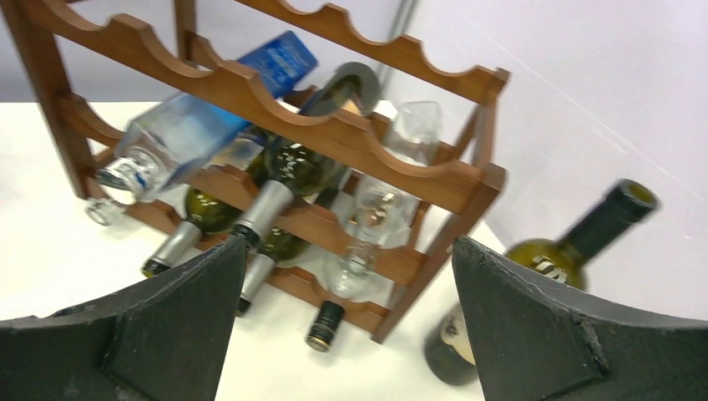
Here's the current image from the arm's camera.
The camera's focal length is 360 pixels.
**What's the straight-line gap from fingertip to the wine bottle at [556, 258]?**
22.2 cm

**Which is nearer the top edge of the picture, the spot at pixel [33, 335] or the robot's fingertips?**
the robot's fingertips

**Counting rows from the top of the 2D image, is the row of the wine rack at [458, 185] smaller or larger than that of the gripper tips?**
smaller

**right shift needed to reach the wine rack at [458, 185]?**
yes

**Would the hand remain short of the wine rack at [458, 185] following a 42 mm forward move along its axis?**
yes

